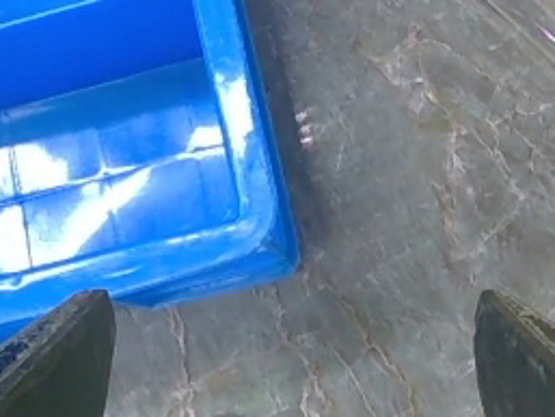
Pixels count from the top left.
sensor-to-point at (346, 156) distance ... 12 inches.
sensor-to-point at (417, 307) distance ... 11 inches.
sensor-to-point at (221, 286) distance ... 11 inches.
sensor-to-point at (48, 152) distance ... 12 inches.
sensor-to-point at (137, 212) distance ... 12 inches.
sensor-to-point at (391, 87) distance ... 12 inches.
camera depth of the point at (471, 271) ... 11 inches.
